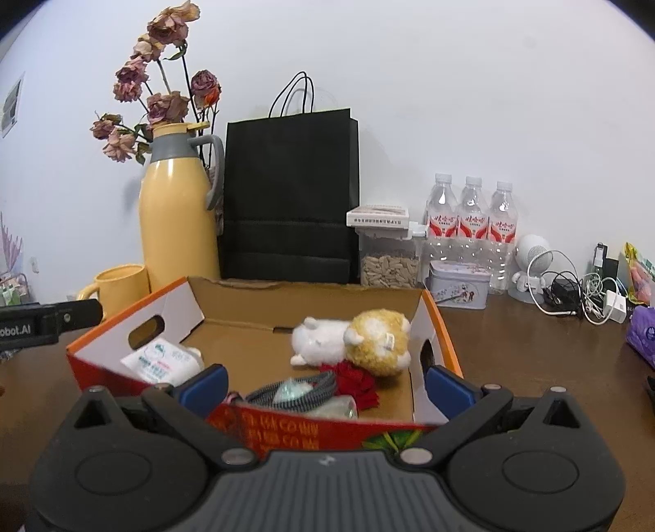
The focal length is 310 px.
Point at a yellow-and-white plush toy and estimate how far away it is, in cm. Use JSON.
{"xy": [376, 339], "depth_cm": 23.7}
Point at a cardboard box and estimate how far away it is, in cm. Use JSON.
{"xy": [240, 324], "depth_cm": 41.4}
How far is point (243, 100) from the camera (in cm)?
57.8
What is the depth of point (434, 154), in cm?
53.7
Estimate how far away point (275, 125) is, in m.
0.490
